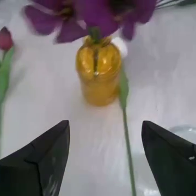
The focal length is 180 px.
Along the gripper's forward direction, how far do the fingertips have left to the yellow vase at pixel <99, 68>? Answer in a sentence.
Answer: Counting only the direction the gripper points, the yellow vase at pixel <99, 68> is ahead of the jaw tips by 5.2 in.
